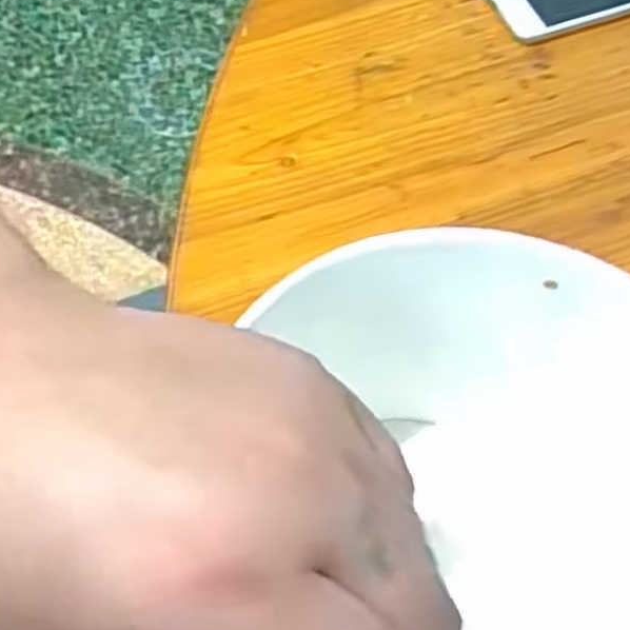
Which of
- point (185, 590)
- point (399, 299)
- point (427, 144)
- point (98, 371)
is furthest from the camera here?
point (427, 144)

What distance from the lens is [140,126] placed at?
1.404m

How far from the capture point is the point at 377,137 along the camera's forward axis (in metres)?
0.454

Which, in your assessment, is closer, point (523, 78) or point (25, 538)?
point (25, 538)

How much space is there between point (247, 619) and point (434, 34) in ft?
1.347

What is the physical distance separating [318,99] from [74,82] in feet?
3.605

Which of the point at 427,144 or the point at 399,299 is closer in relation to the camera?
the point at 399,299

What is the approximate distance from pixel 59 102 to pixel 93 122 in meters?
0.073

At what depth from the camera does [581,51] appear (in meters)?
0.486

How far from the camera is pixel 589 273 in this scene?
0.840ft

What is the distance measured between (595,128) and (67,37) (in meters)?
1.248

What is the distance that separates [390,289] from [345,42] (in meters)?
0.269

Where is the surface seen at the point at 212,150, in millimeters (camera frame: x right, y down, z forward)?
(-55, -87, 441)

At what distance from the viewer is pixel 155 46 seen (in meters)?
1.472

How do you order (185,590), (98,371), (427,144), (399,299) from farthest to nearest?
(427,144) → (399,299) → (98,371) → (185,590)

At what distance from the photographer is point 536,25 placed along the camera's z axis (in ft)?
1.609

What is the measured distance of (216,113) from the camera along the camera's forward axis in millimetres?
455

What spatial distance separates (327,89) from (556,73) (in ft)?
0.422

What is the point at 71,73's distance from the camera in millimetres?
1450

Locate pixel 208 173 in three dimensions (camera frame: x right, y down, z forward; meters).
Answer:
(-0.056, -0.074, 0.433)

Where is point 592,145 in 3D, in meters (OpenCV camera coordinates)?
(0.147, -0.090, 0.459)

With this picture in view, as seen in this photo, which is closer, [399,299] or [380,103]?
[399,299]

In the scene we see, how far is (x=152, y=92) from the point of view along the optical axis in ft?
4.705
